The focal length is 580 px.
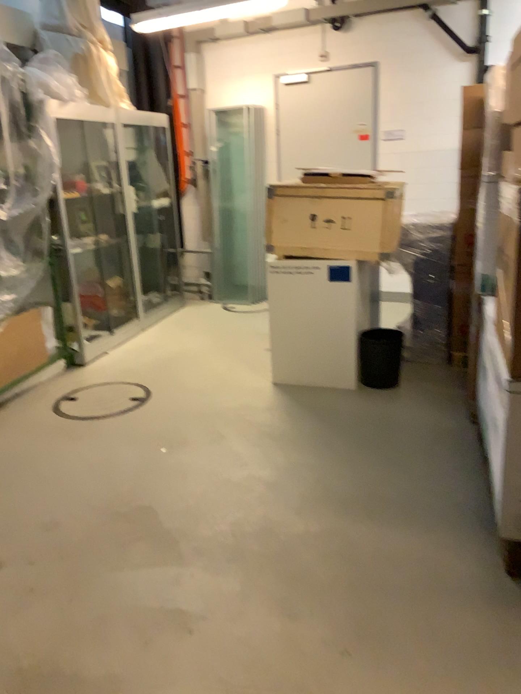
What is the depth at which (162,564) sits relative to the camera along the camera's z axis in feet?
7.53

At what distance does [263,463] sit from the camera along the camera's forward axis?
3.00 meters

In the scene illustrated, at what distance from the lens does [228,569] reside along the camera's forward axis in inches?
88.0

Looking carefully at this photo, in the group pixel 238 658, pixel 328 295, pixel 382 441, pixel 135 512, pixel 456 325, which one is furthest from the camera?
pixel 456 325

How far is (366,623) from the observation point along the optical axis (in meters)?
1.95

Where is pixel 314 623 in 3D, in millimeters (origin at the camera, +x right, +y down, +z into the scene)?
(187, 959, 1955)

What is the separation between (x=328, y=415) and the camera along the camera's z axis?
3.57 m

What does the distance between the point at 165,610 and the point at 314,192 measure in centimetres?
257

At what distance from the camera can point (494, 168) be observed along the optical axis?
2.88 m

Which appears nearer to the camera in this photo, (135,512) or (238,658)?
(238,658)

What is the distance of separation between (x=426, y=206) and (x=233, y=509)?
102 inches

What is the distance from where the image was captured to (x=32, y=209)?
4250mm

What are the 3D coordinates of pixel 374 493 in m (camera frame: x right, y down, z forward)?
(0.53, 0.71, 2.69)

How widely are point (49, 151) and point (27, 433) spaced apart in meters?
2.11

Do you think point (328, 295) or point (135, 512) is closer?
point (135, 512)

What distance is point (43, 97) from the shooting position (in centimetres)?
413

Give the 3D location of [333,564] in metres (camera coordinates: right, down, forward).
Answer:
(0.29, 0.87, 2.24)

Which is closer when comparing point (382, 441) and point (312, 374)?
point (382, 441)

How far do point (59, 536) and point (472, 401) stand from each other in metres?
2.14

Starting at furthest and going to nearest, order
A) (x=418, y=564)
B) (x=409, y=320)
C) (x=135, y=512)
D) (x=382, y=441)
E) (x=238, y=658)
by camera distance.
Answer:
(x=409, y=320) > (x=382, y=441) > (x=135, y=512) > (x=418, y=564) > (x=238, y=658)

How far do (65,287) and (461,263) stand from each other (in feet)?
9.75

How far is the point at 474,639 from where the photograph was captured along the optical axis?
6.11 feet

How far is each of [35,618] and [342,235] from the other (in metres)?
2.66
